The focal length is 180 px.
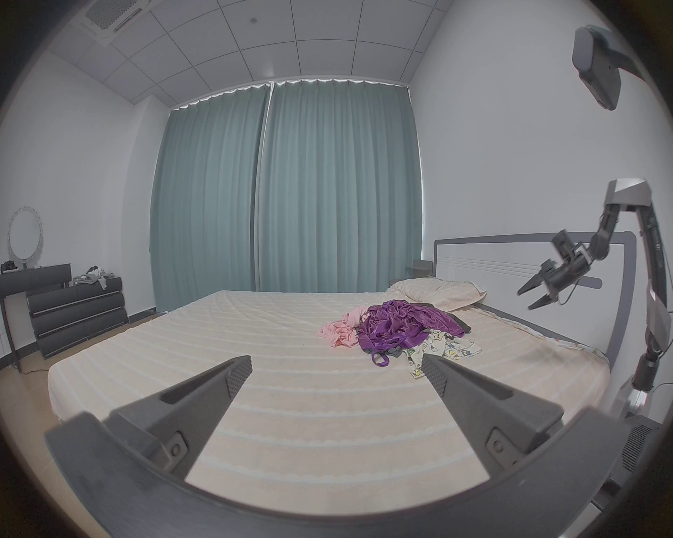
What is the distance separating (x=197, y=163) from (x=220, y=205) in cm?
69.0

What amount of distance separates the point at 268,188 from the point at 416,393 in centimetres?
197.0

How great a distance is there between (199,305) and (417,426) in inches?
52.14

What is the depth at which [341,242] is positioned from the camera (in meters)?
1.814

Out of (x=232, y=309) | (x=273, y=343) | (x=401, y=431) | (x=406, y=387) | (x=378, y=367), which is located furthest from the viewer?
(x=232, y=309)

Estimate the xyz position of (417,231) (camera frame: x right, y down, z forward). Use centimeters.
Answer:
(89.0, -40.0, 184.4)

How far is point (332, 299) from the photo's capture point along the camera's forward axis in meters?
1.303

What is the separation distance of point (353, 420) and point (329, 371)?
0.188 meters

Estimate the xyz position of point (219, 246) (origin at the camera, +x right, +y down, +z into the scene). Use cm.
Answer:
(-126.2, -24.7, 177.2)

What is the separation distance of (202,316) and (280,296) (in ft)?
1.939

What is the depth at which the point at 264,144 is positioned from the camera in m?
1.644

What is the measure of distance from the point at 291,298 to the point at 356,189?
124.7 cm

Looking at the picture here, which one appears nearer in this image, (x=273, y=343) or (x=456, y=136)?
(x=273, y=343)

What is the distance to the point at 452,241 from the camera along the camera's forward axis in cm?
127.8

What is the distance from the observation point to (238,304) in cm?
111.6

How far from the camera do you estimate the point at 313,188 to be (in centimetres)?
174.0

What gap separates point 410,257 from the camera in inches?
74.94

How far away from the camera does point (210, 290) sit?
1831mm

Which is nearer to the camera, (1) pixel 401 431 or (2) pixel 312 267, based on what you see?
(1) pixel 401 431

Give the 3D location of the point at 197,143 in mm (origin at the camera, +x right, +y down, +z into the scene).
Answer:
(-1701, -1539, 1607)

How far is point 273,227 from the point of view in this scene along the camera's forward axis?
1761 millimetres

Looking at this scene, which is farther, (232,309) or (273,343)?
(232,309)

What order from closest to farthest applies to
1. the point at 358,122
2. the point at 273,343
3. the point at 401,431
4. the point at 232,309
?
the point at 401,431 < the point at 273,343 < the point at 232,309 < the point at 358,122
